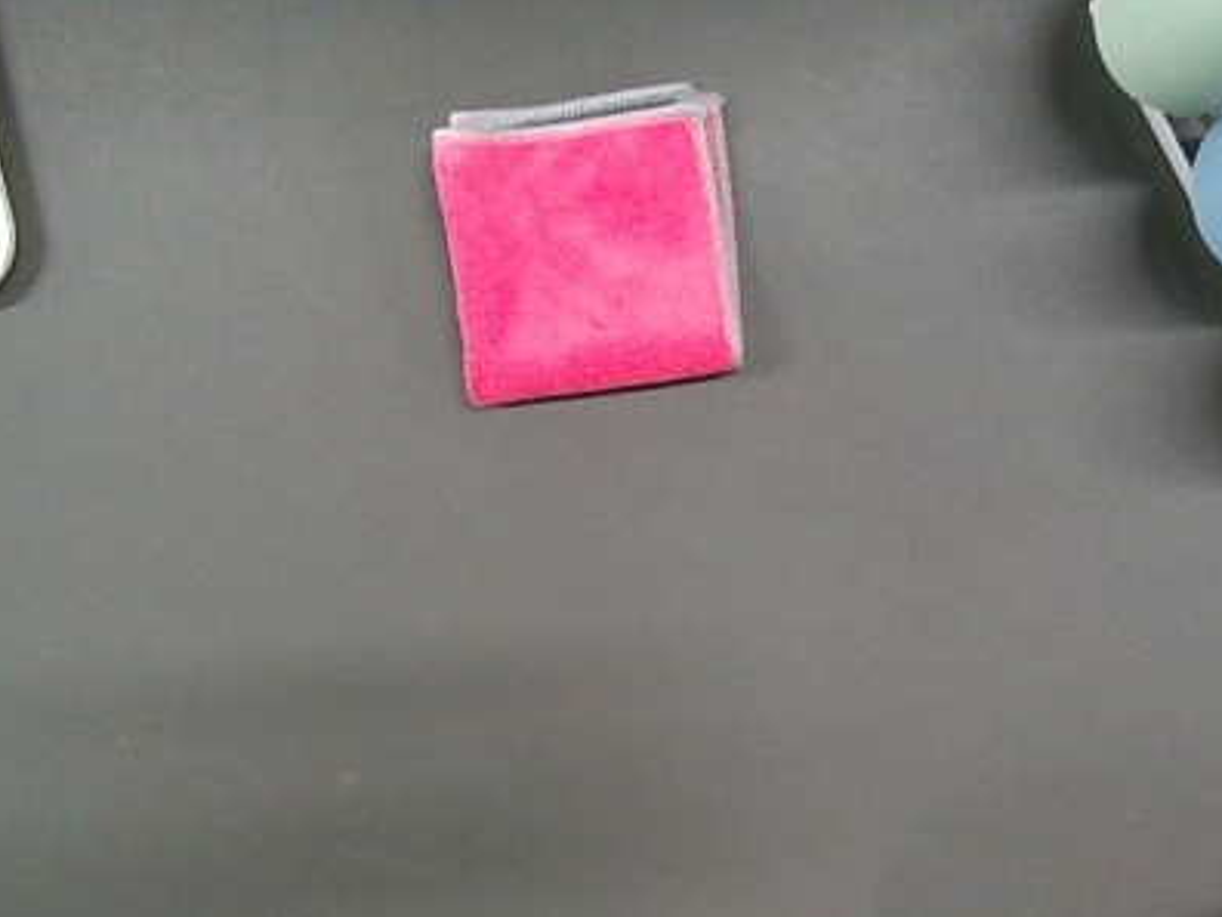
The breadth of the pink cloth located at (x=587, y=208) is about 0.119 m.
